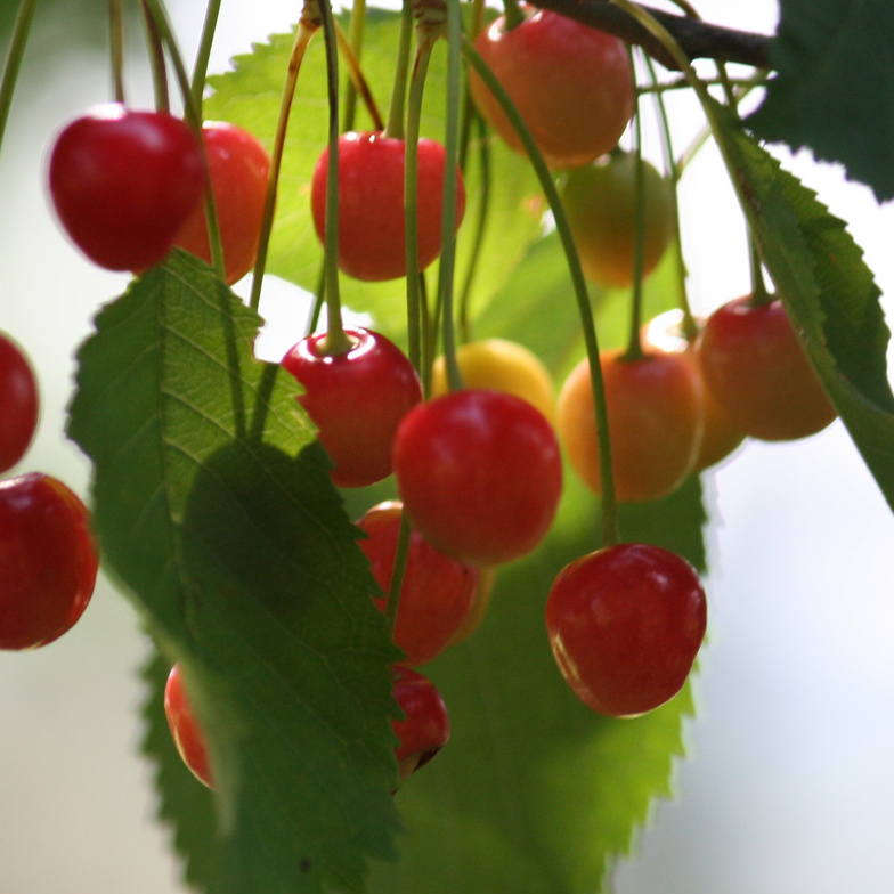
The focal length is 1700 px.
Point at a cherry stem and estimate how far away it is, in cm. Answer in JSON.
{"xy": [577, 282], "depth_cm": 22.7}
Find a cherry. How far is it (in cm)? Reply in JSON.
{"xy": [479, 473], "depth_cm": 18.5}
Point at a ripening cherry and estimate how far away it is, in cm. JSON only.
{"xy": [14, 561], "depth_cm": 20.1}
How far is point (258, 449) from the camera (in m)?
0.20
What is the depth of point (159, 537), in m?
0.19
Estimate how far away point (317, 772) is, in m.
0.19
